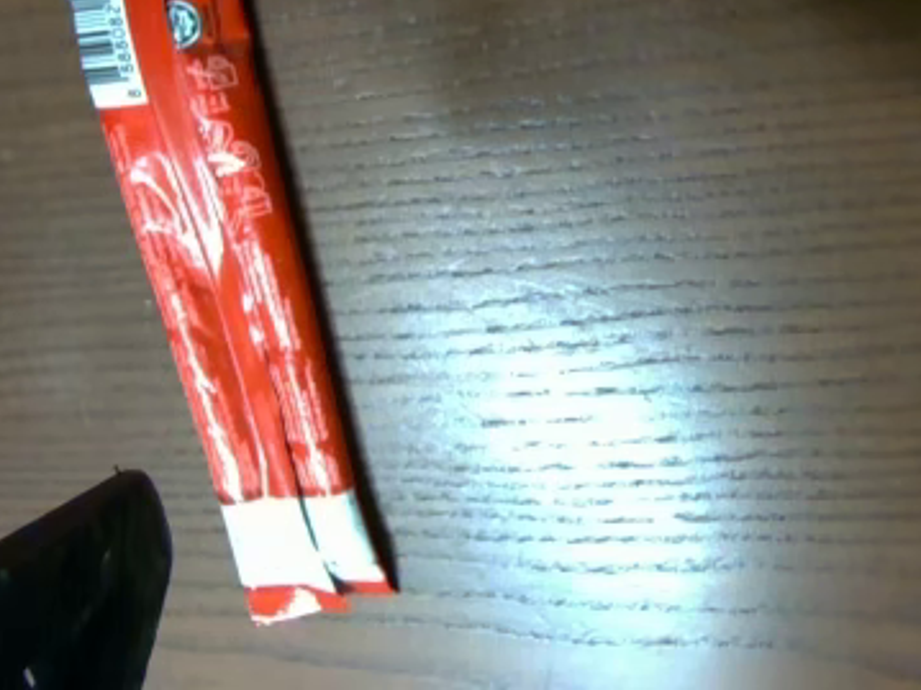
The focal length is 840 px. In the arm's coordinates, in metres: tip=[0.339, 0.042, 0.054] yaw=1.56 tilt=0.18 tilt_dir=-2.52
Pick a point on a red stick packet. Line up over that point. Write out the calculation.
Red stick packet: at (214, 229)
Where the gripper would land: (603, 313)
Gap right in the image ≈ -0.069 m
Gap up in the image ≈ 0.016 m
Image right, in the arm's axes = (cos(yaw), sin(yaw)) = (cos(1.56), sin(1.56)) = (0.011, 1.000)
Image up, in the arm's axes = (-sin(yaw), cos(yaw)) = (-1.000, 0.011)
Move = gap right × image right + gap up × image up = -0.069 × (0.011, 1.000) + 0.016 × (-1.000, 0.011) = (-0.017, -0.069) m
Target = tip + move = (0.339, 0.042) + (-0.017, -0.069) = (0.322, -0.027) m
Length of the move = √((-0.017)² + (-0.069)²) = 0.071 m
Already lined up (within 0.02 m)? 0.071 ≥ 0.02, so no
